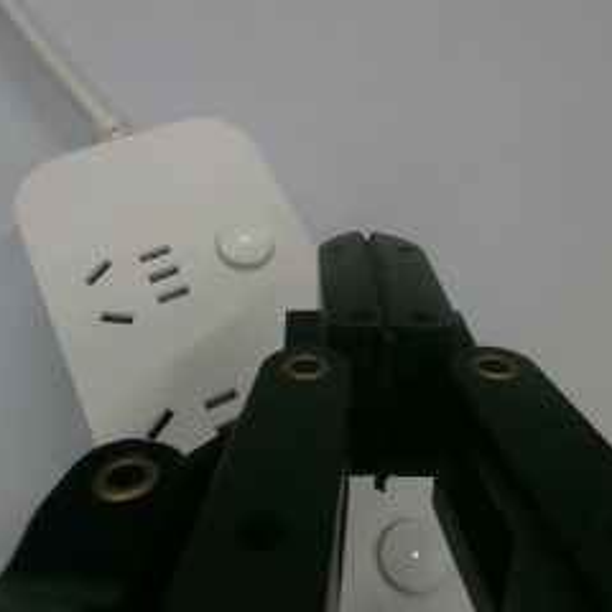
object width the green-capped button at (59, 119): not in the image
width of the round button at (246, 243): 15 millimeters
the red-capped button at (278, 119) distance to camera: not visible
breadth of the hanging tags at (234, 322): not in view
